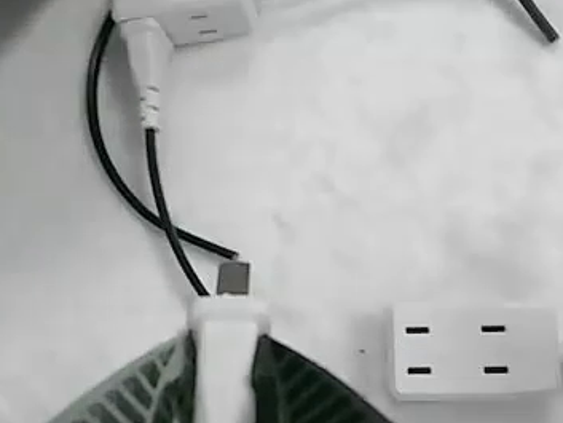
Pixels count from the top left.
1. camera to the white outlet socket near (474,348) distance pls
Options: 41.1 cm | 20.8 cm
20.8 cm
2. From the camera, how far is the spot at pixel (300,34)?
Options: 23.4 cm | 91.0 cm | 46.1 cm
23.4 cm
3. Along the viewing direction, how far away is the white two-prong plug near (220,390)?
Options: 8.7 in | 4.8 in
4.8 in
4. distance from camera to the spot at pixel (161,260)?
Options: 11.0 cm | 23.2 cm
23.2 cm
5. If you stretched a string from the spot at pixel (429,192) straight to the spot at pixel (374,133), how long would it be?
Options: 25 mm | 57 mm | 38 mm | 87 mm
25 mm
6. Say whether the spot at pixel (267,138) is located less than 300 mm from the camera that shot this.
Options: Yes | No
Yes
